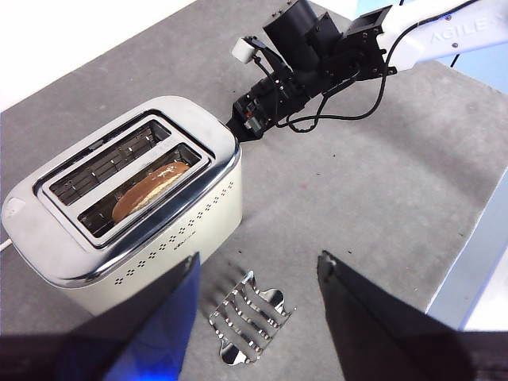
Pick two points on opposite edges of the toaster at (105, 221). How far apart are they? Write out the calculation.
Actual span ≈ 24.4 cm
Edges: (31, 266), (237, 143)
Span in pixels = √((237 - 31)² + (266 - 143)²) = 240 px
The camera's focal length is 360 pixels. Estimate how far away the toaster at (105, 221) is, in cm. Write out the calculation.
Depth = focal length × actual span / span in pixels = 360 × 24.4 / 240 = 36.6 cm
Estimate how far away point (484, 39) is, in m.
0.38
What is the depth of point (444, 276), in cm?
53.2
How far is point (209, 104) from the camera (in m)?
0.71
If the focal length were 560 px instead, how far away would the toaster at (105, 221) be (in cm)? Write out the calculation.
Depth = focal length × actual span / span in pixels = 560 × 24.4 / 240 = 56.9 cm
